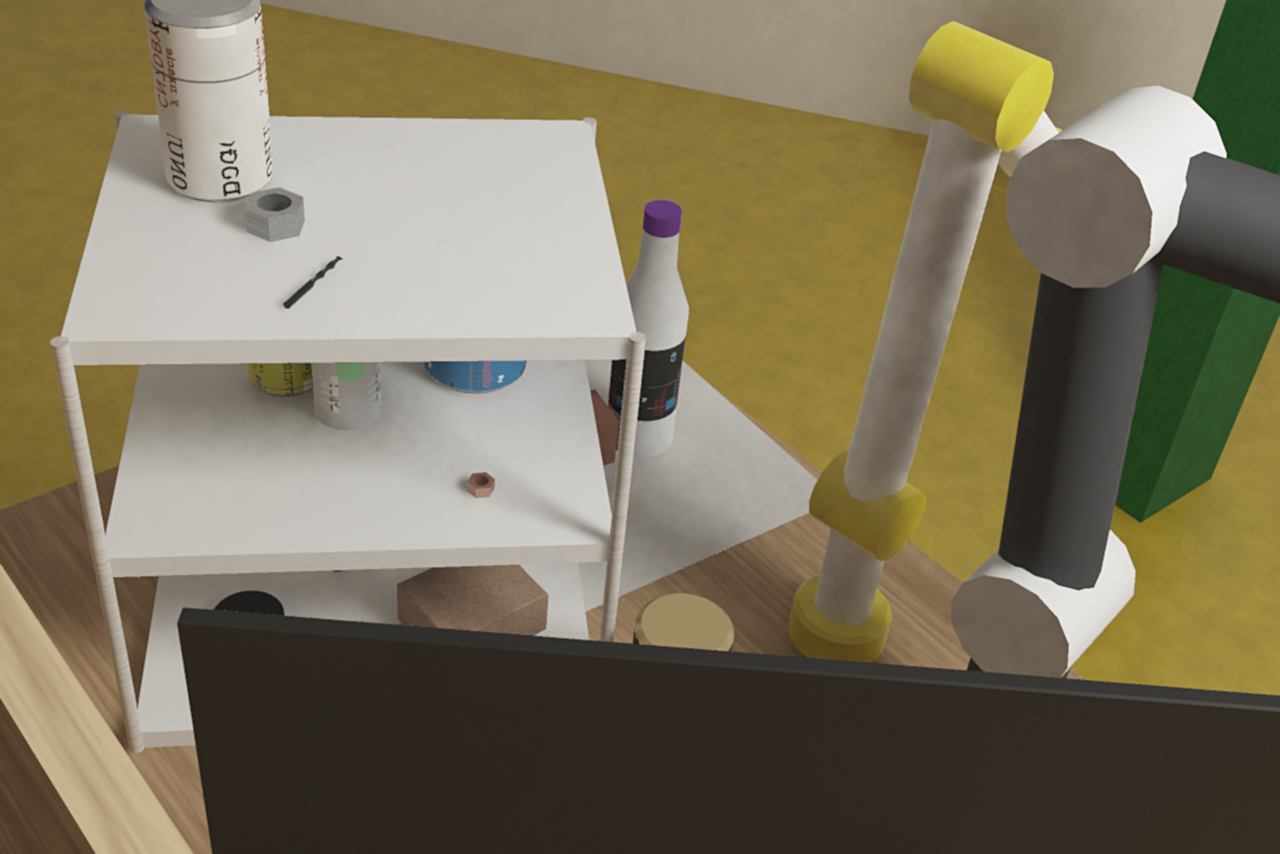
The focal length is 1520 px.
### closest to cam between the nut near (274, 214) and the spot at pixel (322, 112)?
nut near (274, 214)

### Depth of the can near (211, 96) from the viewer, in m? Number only.
0.90

### Work out how far the spot at pixel (958, 337) is from the camera's viewpoint. Report lengths in m. Number only.
2.82

### What is the depth value of the spot at pixel (1129, 467), in m? Number only.
2.42

### Tell me how far into the scene the box near (474, 599) sits, measured from the camera. Report lengths in m. Number only.
1.10

### Order the spot at pixel (832, 528) and the spot at pixel (34, 276) by distance to the camera: which is closest?
spot at pixel (832, 528)

